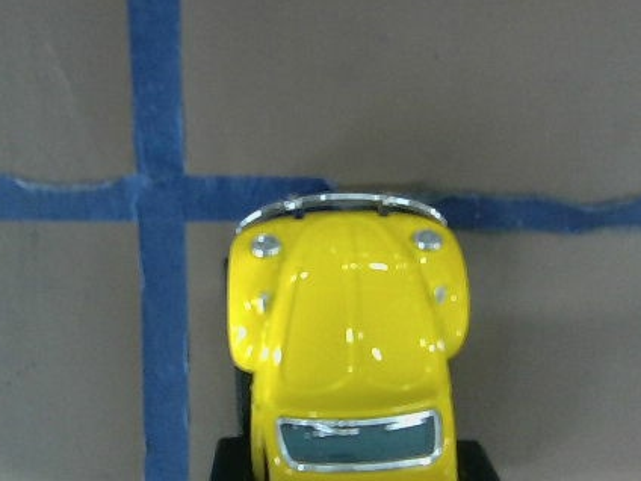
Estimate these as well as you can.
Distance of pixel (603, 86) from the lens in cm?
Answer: I'd say 15.4 cm.
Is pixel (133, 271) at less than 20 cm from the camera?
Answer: yes
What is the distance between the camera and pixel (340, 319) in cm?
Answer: Somewhere near 12.9 cm.
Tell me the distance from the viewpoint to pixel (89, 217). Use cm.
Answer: Somewhere near 14.8 cm.
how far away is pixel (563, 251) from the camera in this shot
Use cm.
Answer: 16.1 cm, roughly.
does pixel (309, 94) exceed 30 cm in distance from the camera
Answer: no
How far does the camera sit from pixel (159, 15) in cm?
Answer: Approximately 14.2 cm.
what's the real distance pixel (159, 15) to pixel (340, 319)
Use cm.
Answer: Around 7.2 cm, point to point.
